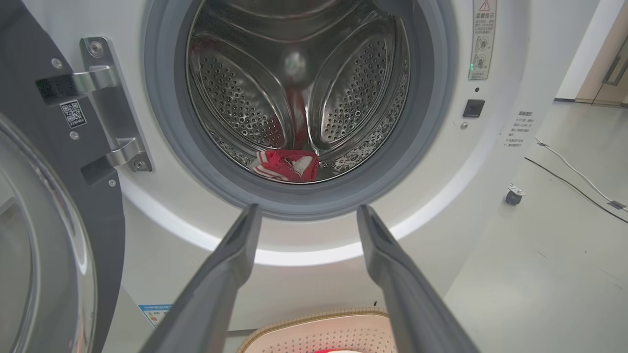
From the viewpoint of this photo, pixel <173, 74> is 21.7 cm away.
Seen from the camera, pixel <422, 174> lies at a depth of 31.0 cm.
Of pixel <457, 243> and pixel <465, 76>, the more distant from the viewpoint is pixel <457, 243>.
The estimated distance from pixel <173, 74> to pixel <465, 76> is 29.2 cm.
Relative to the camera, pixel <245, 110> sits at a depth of 56.9 cm.
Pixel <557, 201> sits 88.7 cm from the camera.
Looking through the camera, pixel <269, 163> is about 36.1 cm away.
